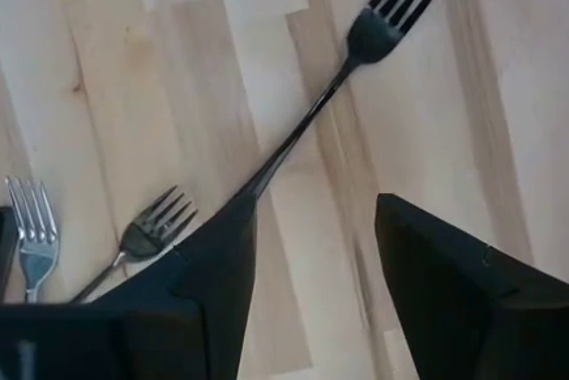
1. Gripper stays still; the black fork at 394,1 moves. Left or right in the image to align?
left
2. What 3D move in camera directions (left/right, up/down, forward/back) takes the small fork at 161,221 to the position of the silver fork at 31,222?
left: 7.8 cm, down: 0.2 cm and forward: 0.7 cm
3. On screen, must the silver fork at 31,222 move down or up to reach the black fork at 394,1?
up
